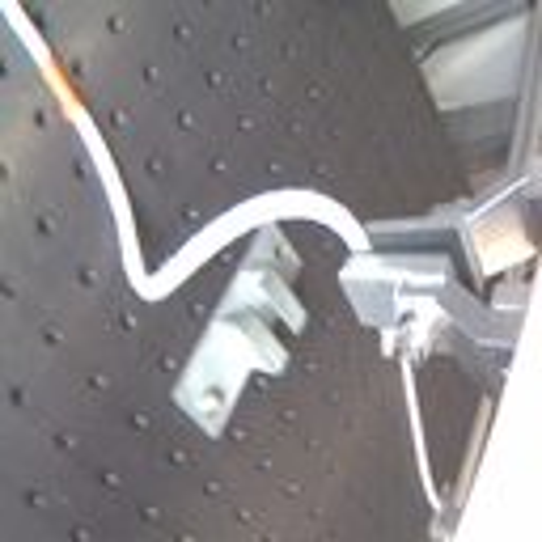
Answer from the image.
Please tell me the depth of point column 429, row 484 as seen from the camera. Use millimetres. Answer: 330 mm
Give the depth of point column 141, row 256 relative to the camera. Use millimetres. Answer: 195 mm
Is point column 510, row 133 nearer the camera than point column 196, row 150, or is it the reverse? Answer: Point column 196, row 150
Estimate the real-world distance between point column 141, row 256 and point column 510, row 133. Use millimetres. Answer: 769 mm
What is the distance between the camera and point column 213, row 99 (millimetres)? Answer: 217 mm
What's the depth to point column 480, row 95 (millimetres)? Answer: 1061 mm
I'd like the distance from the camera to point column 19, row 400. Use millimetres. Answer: 162 mm
